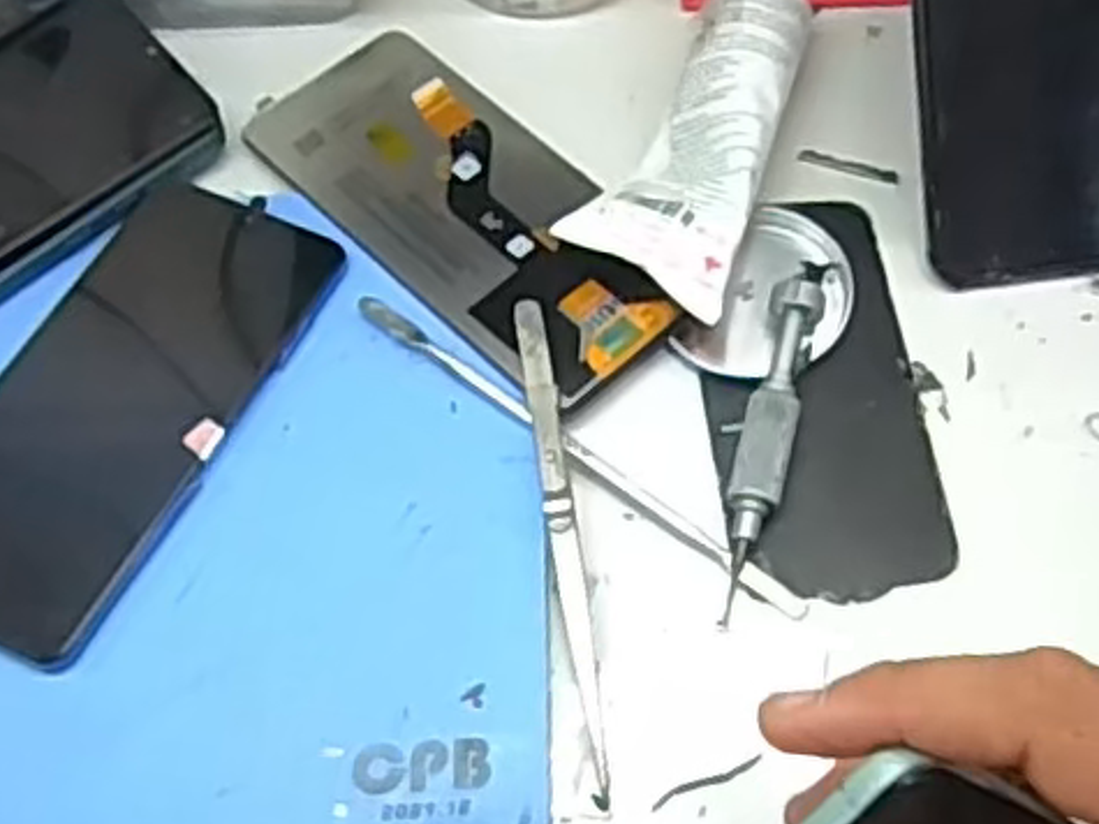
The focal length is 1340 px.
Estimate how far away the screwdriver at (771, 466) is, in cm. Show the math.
Opposite edges: (806, 264), (723, 627)
Physical size across the line of sight ≈ 11.4 cm
Size in pixels = √((806 - 723)² + (627 - 264)²) = 372 px
Distance from the camera = focal length · physical size / size in pixels = 1340 · 11.4 / 372 = 41.1 cm
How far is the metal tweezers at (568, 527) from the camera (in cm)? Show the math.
Opposite edges: (528, 300), (604, 813)
Physical size across the line of sight ≈ 15.1 cm
Size in pixels = √((604 - 528)² + (813 - 300)²) = 519 px
Distance from the camera = focal length · physical size / size in pixels = 1340 · 15.1 / 519 = 39.0 cm
